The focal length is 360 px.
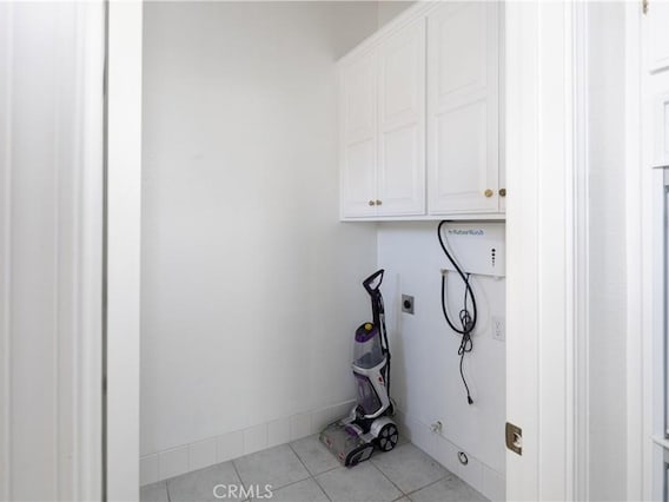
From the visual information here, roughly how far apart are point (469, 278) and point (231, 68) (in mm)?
1758

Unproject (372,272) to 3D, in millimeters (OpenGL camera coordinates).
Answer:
(269, -154, -2562)

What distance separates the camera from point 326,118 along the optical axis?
2369mm

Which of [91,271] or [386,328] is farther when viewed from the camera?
[386,328]

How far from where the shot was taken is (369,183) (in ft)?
7.11

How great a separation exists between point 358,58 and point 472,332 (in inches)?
67.7

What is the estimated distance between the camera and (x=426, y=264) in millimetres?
2162

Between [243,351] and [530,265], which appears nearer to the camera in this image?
[530,265]

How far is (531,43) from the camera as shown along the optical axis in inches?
30.2

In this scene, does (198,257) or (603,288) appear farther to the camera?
(198,257)

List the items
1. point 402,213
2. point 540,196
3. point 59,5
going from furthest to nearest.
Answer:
point 402,213
point 540,196
point 59,5

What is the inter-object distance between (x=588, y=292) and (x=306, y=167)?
71.3 inches

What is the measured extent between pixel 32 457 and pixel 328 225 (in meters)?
2.13

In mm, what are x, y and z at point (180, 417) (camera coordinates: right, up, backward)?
(-830, -898, -1926)

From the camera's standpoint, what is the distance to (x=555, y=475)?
74 cm

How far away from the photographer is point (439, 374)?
6.84 feet

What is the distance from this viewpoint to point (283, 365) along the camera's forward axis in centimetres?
224

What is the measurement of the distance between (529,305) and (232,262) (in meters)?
1.64

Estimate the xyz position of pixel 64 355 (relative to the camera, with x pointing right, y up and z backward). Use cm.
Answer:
(-24, -9, -31)

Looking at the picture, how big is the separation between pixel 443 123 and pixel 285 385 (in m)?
1.73

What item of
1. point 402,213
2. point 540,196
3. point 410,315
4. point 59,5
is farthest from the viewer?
point 410,315

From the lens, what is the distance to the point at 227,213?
2054 millimetres

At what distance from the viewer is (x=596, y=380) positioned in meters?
0.76
